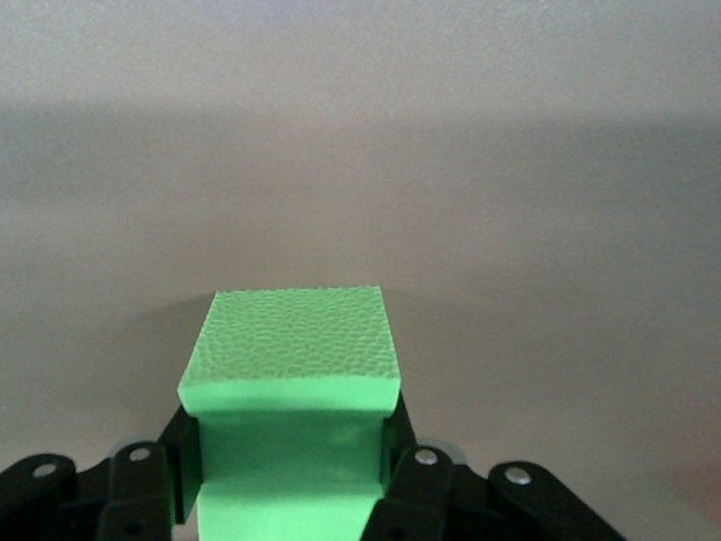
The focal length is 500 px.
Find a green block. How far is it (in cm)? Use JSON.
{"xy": [290, 384], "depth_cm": 12.8}
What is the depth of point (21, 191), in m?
0.167
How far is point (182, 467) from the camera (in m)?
0.122
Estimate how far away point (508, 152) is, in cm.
16.6
